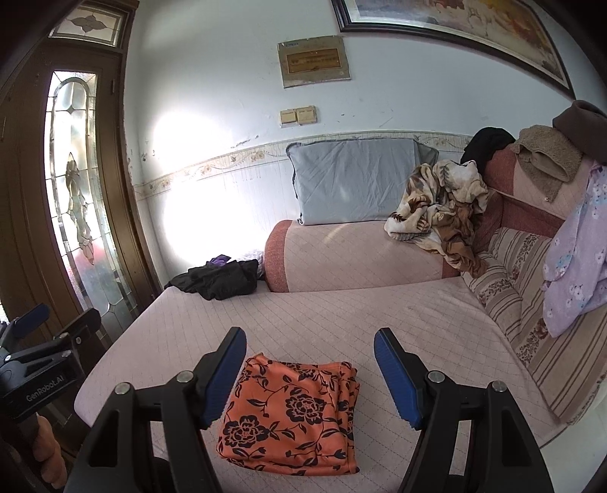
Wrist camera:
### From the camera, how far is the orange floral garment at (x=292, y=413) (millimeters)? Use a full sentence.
The photo places the orange floral garment at (x=292, y=413) at a depth of 355 millimetres.

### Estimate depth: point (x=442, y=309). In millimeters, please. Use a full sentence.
Judging by eye, point (x=442, y=309) is 636 millimetres from the camera.

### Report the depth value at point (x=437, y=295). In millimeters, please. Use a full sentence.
The distance from the camera to point (x=437, y=295) is 710 millimetres.

